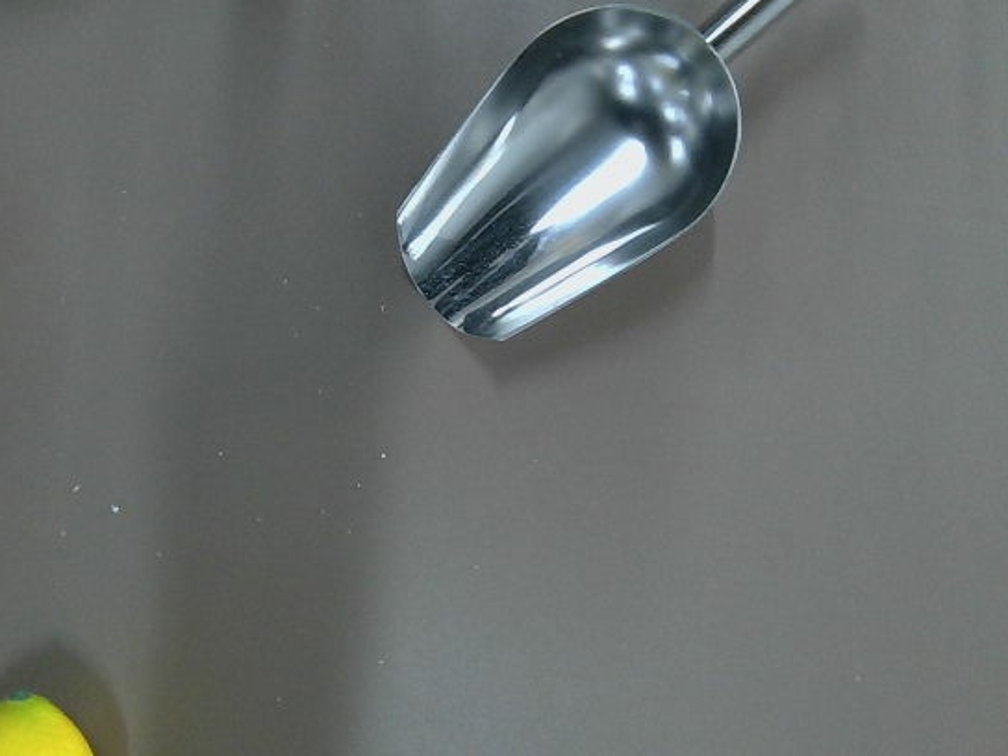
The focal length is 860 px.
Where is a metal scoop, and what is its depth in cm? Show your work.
Location: (577, 158)
Edge pixels: (558, 20), (724, 185)
Apparent size = √((724 - 558)² + (185 - 20)²) = 234 px
Actual size ≈ 9.0 cm
Depth = focal length · actual size / apparent size = 860 · 9.0 / 234 = 33.1 cm
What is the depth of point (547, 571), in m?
0.36
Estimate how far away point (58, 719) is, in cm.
33.4
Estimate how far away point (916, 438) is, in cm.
35.7
